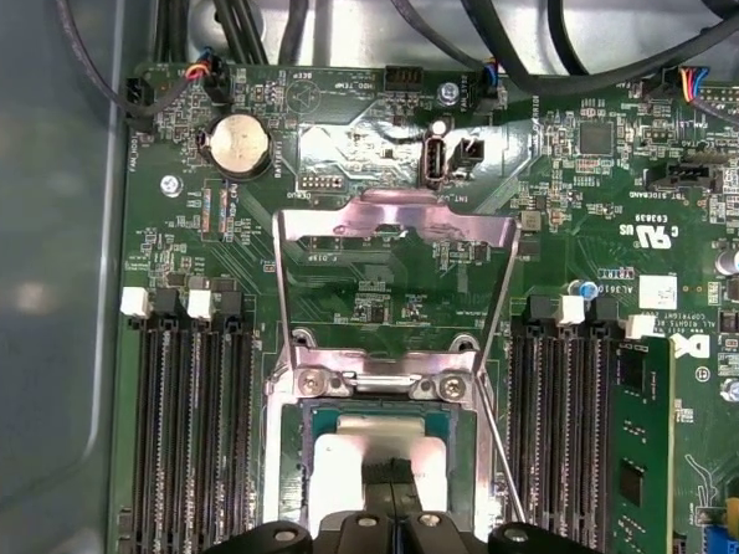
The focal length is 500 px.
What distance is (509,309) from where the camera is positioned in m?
0.169

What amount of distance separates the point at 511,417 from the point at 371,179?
3.68 inches

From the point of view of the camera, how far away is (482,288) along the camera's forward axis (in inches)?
6.67

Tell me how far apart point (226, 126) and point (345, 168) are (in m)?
0.042

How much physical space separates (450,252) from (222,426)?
0.097 meters

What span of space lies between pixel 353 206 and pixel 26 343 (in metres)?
0.092

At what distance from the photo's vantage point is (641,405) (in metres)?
0.148

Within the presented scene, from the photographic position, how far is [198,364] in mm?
162

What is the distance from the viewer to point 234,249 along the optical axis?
0.168 m

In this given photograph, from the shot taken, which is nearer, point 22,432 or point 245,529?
point 22,432

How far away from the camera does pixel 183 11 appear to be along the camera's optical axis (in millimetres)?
188

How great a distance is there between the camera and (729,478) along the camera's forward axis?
6.61 inches

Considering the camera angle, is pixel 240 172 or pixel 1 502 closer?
pixel 1 502

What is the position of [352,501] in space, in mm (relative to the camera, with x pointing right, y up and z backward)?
(-6, -72, -156)

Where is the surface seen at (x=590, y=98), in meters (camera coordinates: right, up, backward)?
(0.077, 0.062, -0.174)

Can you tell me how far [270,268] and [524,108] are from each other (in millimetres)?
105

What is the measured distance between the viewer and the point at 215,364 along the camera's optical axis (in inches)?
6.38

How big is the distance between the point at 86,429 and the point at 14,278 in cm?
5.8

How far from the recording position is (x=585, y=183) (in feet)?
0.565

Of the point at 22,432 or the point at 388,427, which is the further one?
the point at 388,427

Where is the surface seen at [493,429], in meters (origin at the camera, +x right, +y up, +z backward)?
(0.042, -0.051, -0.165)
